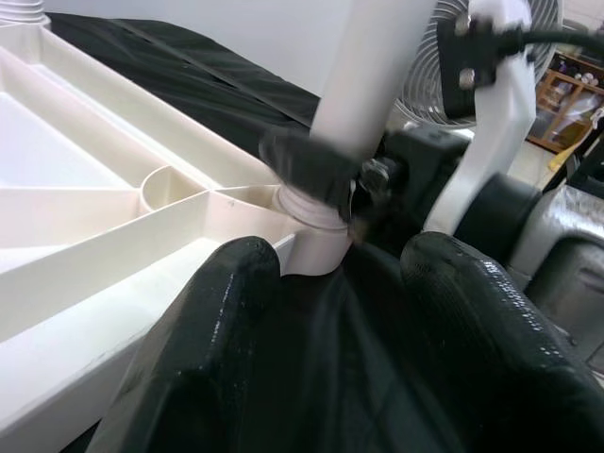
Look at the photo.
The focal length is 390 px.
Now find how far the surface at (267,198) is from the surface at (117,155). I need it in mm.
99 millimeters.
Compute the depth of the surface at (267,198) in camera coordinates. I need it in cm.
22.3 centimeters.
